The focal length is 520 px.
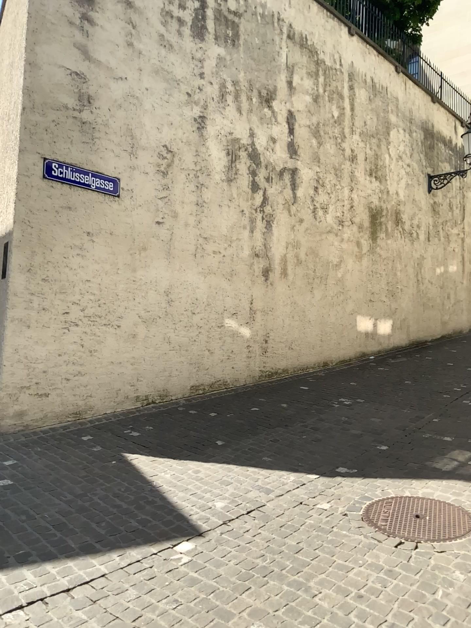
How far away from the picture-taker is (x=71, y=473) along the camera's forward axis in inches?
162

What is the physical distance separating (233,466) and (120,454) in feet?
3.26

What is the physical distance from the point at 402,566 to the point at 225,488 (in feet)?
4.99

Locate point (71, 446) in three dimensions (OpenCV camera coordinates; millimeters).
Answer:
(-1492, 1212, 4723)

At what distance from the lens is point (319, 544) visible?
3135mm

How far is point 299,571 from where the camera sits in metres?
2.83

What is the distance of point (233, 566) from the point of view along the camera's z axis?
288 centimetres

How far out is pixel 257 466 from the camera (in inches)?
180

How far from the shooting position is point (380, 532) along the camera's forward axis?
330 centimetres

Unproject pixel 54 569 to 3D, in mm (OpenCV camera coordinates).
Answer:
(-989, 1392, 2836)

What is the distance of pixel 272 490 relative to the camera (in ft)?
13.2

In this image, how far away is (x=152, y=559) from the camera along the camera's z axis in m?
2.96

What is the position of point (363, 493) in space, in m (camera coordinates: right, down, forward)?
(0.96, 1.37, 3.97)

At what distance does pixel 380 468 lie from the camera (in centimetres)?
448
